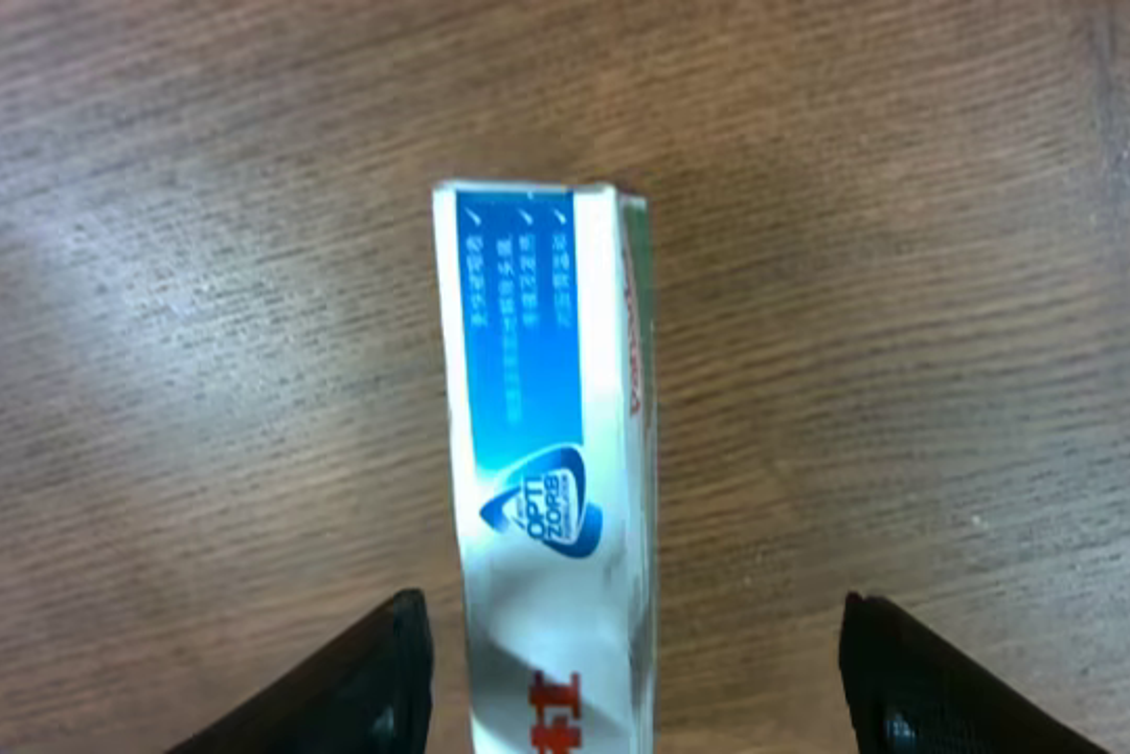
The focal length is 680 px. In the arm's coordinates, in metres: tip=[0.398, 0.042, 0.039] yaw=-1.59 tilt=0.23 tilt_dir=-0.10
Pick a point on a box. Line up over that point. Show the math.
Box: at (543, 244)
Spot straight below the gripper: (653, 624)
Error right in the image ≈ -0.013 m
Error up in the image ≈ 0.053 m
Image right, in the arm's axes = (cos(yaw), sin(yaw)) = (cos(-1.59), sin(-1.59)) = (-0.019, -1.000)
Image up, in the arm's axes = (-sin(yaw), cos(yaw)) = (1.000, -0.019)
Move = error right × image right + error up × image up = -0.013 × (-0.019, -1.000) + 0.053 × (1.000, -0.019) = (0.053, 0.012) m
Goal = tip + move = (0.398, 0.042) + (0.053, 0.012) = (0.451, 0.054) m
Distance to move = √(0.053² + 0.012²) = 0.054 m
Already lined up (within 0.02 m)? 0.054 ≥ 0.02, so no
